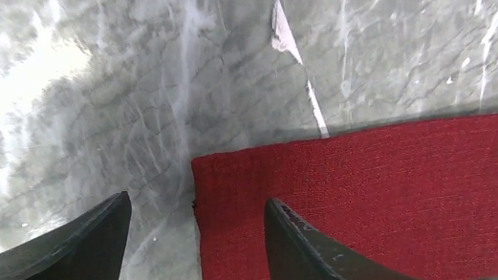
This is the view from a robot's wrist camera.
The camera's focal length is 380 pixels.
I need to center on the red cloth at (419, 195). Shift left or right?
right
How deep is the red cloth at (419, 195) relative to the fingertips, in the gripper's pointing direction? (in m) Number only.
0.029
